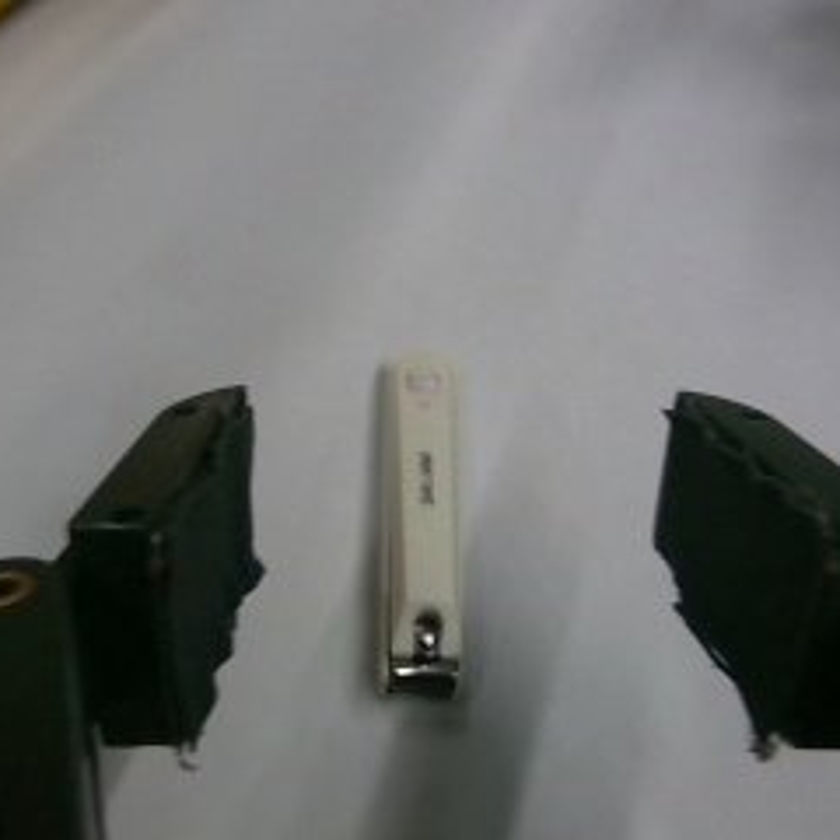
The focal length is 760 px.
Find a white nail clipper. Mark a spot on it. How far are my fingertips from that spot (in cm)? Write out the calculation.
Where the fingertips would meet: pixel (453, 471), depth ≈ 11.4 cm
White nail clipper: pixel (421, 551), depth ≈ 12.7 cm
Forward = object depth - fingertip depth = 12.7 - 11.4 = 1.3 cm
Right of the fingertips ≈ -0.4 cm
Down from the fingertips ≈ 1.4 cm
Straight-line distance = √(forward² + right² + down²) = √(1.3² + (-0.4)² + 1.4²) = 2.0 cm
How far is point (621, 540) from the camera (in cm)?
14.6
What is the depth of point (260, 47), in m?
0.24
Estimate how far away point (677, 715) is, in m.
0.13
